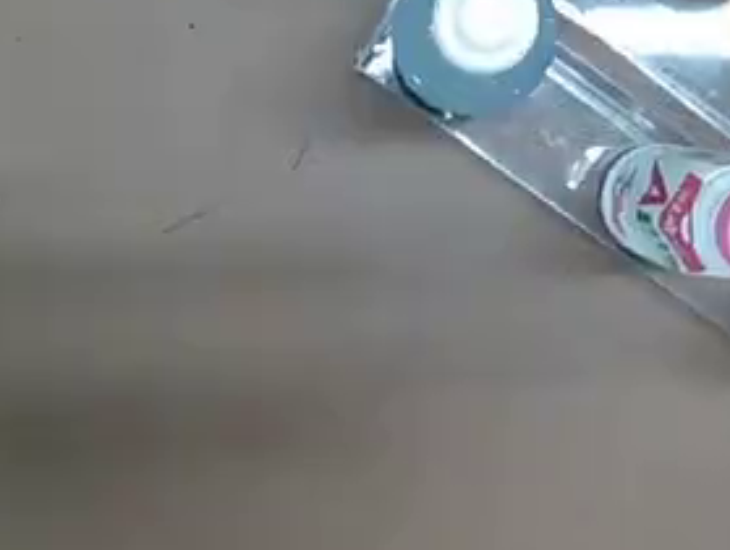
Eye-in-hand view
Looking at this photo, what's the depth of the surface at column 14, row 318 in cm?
Looking through the camera, the surface at column 14, row 318 is about 62.5cm away.
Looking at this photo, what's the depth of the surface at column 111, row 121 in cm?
Looking through the camera, the surface at column 111, row 121 is about 60.6cm away.
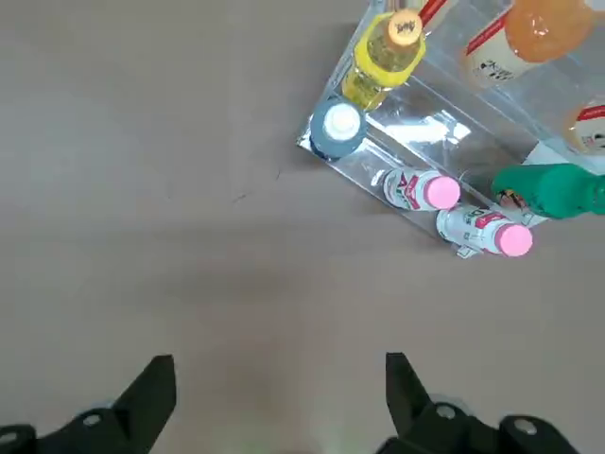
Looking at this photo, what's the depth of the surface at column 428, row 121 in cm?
Looking through the camera, the surface at column 428, row 121 is about 55.8cm away.
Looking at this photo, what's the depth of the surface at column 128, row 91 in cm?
Looking through the camera, the surface at column 128, row 91 is about 61.0cm away.
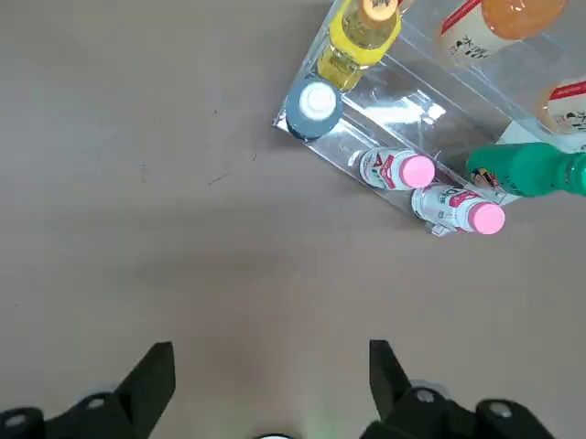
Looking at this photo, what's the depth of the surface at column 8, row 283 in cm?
Looking through the camera, the surface at column 8, row 283 is about 64.2cm away.
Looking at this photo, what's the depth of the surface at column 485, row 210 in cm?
Looking through the camera, the surface at column 485, row 210 is about 43.5cm away.
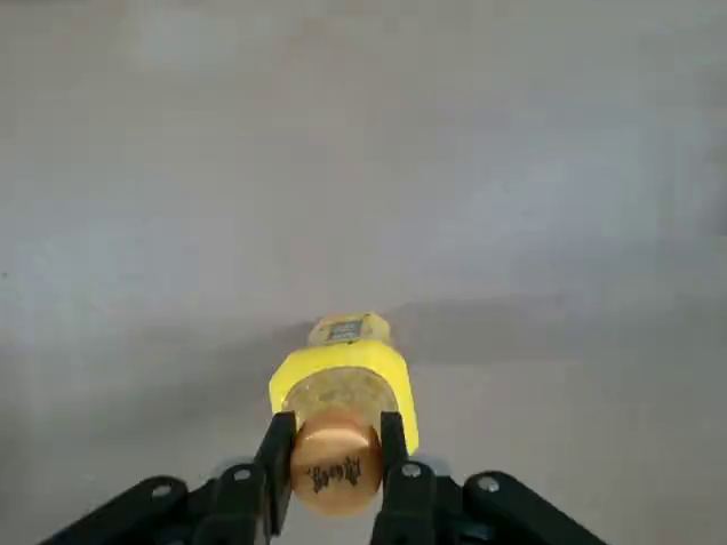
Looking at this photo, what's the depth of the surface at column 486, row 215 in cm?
Looking through the camera, the surface at column 486, row 215 is about 45.2cm away.
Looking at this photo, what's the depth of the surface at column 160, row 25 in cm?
Looking through the camera, the surface at column 160, row 25 is about 44.3cm away.
